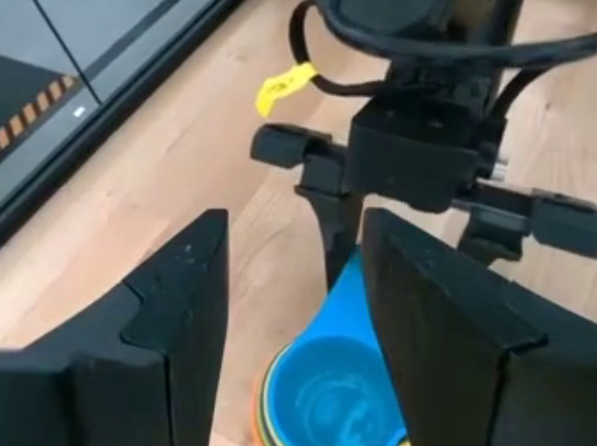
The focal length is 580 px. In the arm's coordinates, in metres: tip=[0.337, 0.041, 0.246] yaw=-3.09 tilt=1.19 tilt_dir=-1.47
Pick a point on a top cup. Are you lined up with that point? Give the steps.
Top cup: pixel (333, 395)
Going straight down, the gripper lands: below the image
Error right in the image: about 0.010 m
Error up in the image: about 0.062 m
Image right, in the arm's axes = (cos(yaw), sin(yaw)) = (cos(-3.09), sin(-3.09)) = (-0.999, -0.052)
Image up, in the arm's axes = (-sin(yaw), cos(yaw)) = (0.052, -0.999)
Move = error right * image right + error up * image up = 0.010 * (-0.999, -0.052) + 0.062 * (0.052, -0.999) = (-0.007, -0.062) m
New position = tip + move = (0.337, 0.041) + (-0.007, -0.062) = (0.330, -0.021) m
Distance to move = sqrt((-0.007)^2 + (-0.062)^2) = 0.062 m
Lined up (within 0.02 m)? 0.062 >= 0.02, so no
